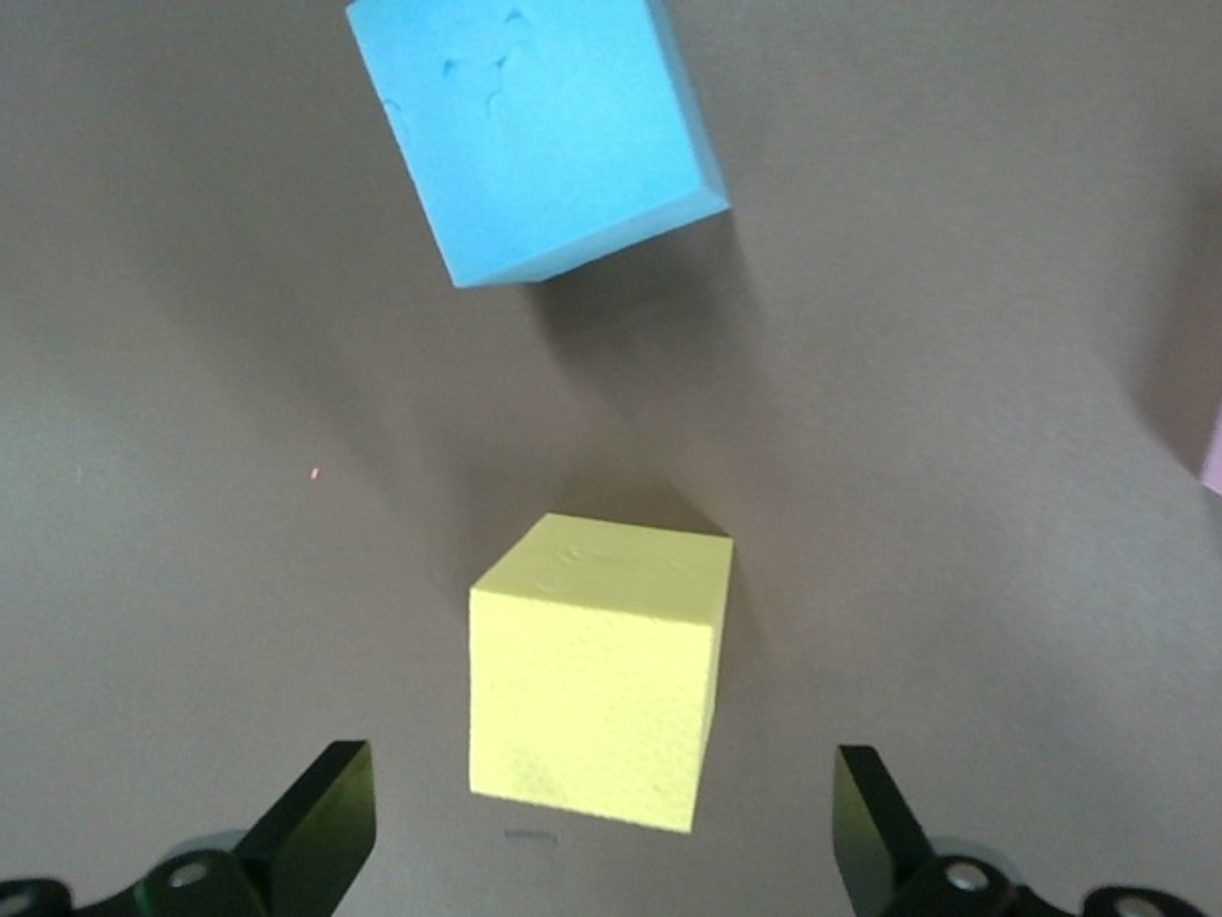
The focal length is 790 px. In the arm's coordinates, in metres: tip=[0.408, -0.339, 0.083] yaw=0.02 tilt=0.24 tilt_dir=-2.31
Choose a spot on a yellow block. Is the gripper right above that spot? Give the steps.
Yellow block: pixel (596, 667)
Going straight down, the gripper lands at: (628, 720)
Offset right in the image ≈ -0.007 m
Offset up in the image ≈ 0.014 m
Image right, in the arm's axes = (cos(yaw), sin(yaw)) = (cos(0.02), sin(0.02)) = (1.000, 0.020)
Image up, in the arm's axes = (-sin(yaw), cos(yaw)) = (-0.020, 1.000)
Move = offset right × image right + offset up × image up = -0.007 × (1.000, 0.020) + 0.014 × (-0.020, 1.000) = (-0.007, 0.014) m
Target = tip + move = (0.408, -0.339) + (-0.007, 0.014) = (0.401, -0.325) m
Distance to move = √((-0.007)² + 0.014²) = 0.016 m
Lined up (within 0.02 m)? 0.016 < 0.02, so yes
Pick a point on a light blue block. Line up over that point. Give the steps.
Light blue block: pixel (536, 130)
Going straight down, the gripper lands at: (628, 720)
Offset right in the image ≈ -0.015 m
Offset up in the image ≈ 0.134 m
Image right, in the arm's axes = (cos(yaw), sin(yaw)) = (cos(0.02), sin(0.02)) = (1.000, 0.020)
Image up, in the arm's axes = (-sin(yaw), cos(yaw)) = (-0.020, 1.000)
Move = offset right × image right + offset up × image up = -0.015 × (1.000, 0.020) + 0.134 × (-0.020, 1.000) = (-0.018, 0.134) m
Target = tip + move = (0.408, -0.339) + (-0.018, 0.134) = (0.390, -0.205) m
Distance to move = √((-0.018)² + 0.134²) = 0.135 m
Already lined up (within 0.02 m)? 0.135 ≥ 0.02, so no
